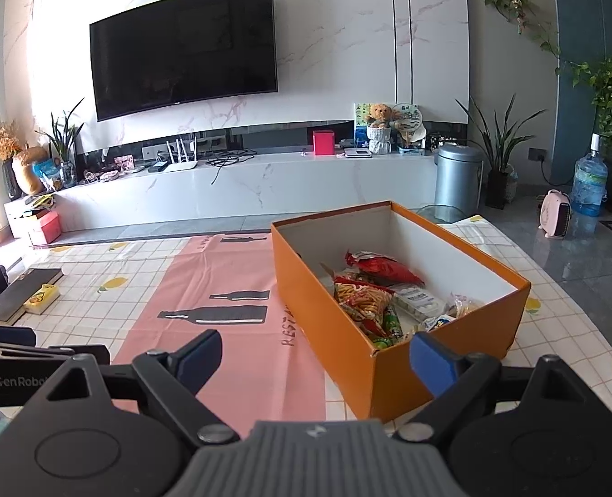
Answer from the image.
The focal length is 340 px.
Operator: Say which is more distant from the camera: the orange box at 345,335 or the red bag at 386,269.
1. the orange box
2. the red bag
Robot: 2
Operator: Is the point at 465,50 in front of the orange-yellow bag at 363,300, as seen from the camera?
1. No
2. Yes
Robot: 1
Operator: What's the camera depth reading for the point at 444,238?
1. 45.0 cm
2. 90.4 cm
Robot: 1
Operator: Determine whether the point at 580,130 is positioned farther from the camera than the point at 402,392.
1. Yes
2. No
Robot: 1
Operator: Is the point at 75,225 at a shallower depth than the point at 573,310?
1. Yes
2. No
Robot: 2
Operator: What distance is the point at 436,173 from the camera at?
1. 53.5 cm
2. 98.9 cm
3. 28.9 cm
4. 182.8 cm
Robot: 4
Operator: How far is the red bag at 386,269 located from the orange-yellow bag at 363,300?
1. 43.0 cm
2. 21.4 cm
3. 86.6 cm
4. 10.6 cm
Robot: 4
